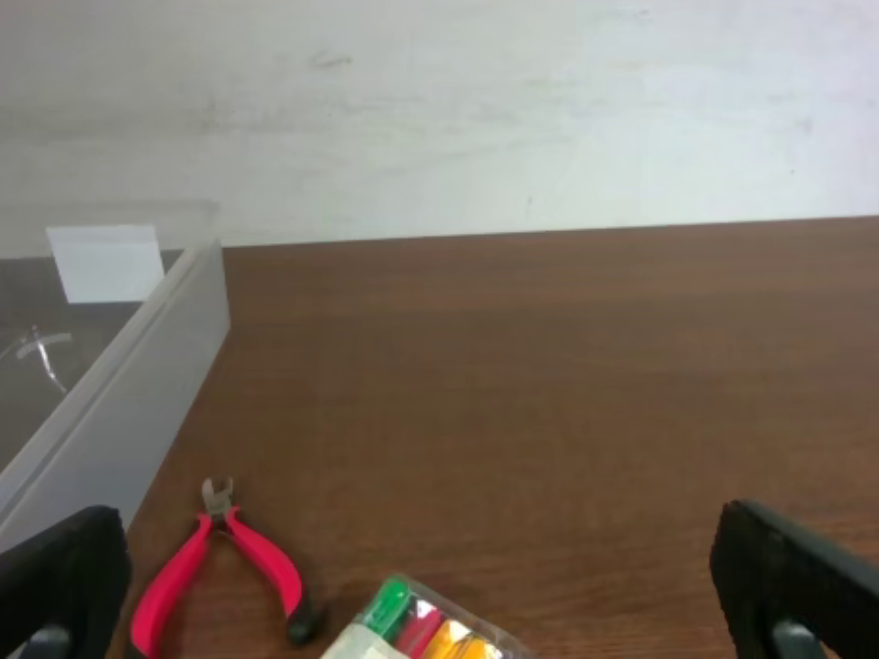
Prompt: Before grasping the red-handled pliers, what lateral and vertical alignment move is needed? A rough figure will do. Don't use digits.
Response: seventy-three millimetres left, one hundred fifty-three millimetres down

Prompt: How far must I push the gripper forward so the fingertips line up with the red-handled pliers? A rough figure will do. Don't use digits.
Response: one hundred thirty-seven millimetres

